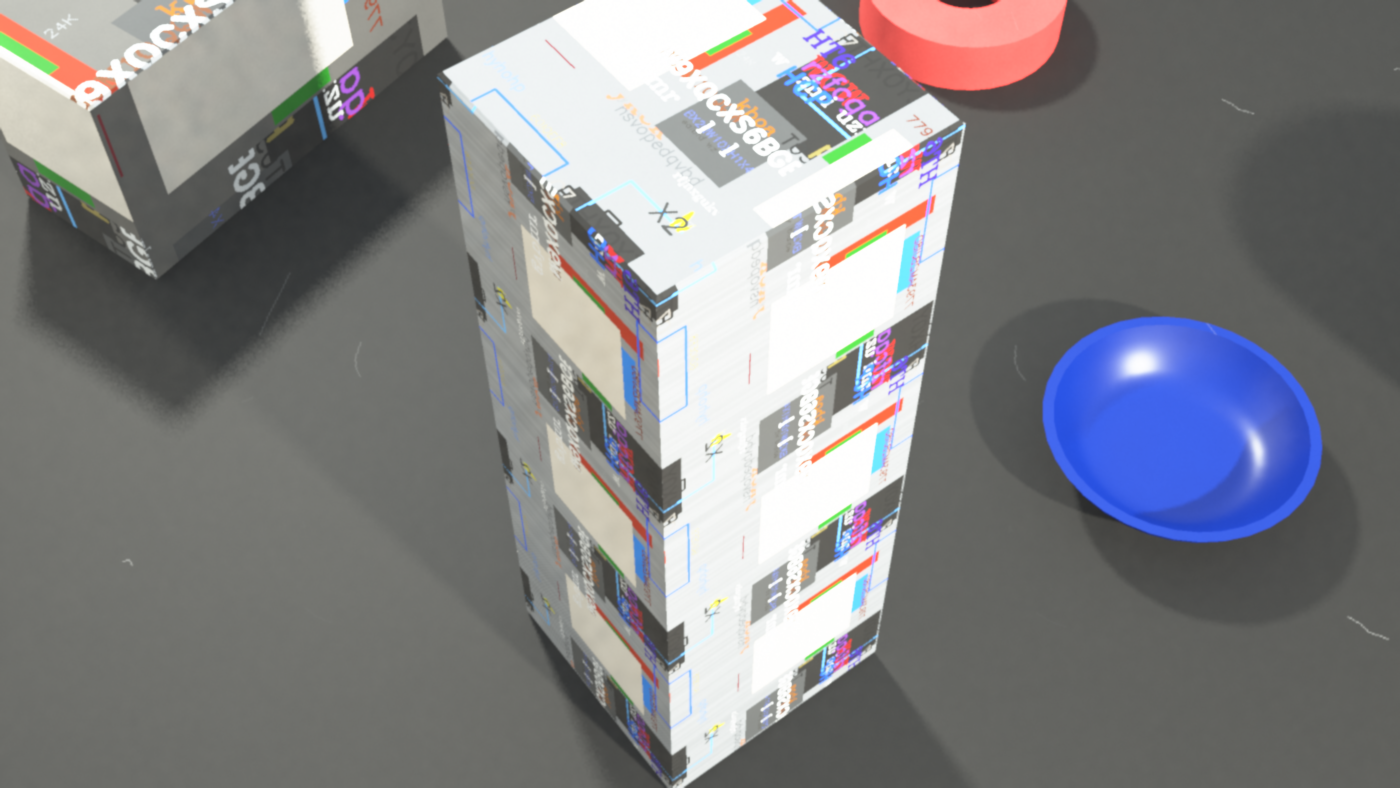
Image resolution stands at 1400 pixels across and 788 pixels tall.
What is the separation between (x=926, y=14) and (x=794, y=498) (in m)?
0.27

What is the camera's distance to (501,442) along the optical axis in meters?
0.40

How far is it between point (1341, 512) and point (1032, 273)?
0.12 m

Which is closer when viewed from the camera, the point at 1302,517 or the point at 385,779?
the point at 385,779

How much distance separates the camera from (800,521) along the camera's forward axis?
368 millimetres

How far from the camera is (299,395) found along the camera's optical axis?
506mm

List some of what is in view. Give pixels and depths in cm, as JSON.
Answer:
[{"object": "bowl", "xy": [1182, 429], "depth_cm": 49.4}]

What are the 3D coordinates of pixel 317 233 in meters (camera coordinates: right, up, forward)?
(-0.121, 0.051, 0.544)

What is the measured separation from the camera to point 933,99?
0.30m

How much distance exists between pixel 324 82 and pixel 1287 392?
1.018ft

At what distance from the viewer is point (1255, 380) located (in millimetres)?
493

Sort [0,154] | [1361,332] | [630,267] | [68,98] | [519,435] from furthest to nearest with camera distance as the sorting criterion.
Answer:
[0,154] → [1361,332] → [68,98] → [519,435] → [630,267]

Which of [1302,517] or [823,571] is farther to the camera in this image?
[1302,517]

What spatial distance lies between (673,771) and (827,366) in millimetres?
139

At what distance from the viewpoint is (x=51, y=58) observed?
19.09 inches

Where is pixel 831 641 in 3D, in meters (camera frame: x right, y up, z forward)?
(0.033, -0.062, 0.430)

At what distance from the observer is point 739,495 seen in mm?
341

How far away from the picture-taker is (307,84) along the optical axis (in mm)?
546
